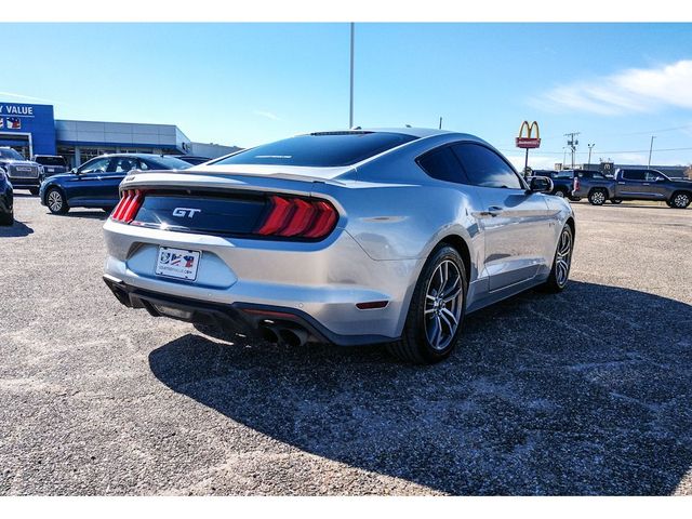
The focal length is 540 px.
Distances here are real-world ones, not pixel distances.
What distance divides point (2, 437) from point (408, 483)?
5.87ft

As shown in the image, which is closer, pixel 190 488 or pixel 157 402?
pixel 190 488

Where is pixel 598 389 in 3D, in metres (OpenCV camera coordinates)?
(1.43, 0.74, 3.06)

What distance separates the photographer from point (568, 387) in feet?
10.1

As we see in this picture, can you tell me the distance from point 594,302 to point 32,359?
472cm

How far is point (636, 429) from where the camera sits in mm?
2602

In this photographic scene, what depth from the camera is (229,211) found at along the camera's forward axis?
2867mm

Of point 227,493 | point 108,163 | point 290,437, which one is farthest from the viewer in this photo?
point 108,163

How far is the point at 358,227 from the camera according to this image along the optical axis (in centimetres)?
275

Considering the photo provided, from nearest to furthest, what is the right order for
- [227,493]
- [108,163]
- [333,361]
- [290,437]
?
[227,493] → [290,437] → [333,361] → [108,163]

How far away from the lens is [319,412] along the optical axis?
270 cm

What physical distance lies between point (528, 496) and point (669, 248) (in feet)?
29.0

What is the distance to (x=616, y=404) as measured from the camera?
2873mm

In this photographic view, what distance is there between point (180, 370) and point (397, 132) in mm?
2194

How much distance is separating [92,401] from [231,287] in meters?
0.93

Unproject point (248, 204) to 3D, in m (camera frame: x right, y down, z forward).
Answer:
(-0.52, -0.29, 2.85)

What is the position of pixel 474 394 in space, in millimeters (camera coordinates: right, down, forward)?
(701, 737, 2957)

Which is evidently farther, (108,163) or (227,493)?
(108,163)

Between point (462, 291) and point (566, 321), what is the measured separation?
4.73 ft

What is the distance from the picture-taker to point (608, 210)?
21.4 metres

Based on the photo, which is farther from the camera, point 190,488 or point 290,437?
point 290,437

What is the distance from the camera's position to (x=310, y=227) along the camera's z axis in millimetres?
2705

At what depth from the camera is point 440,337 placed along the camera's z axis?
3445 millimetres
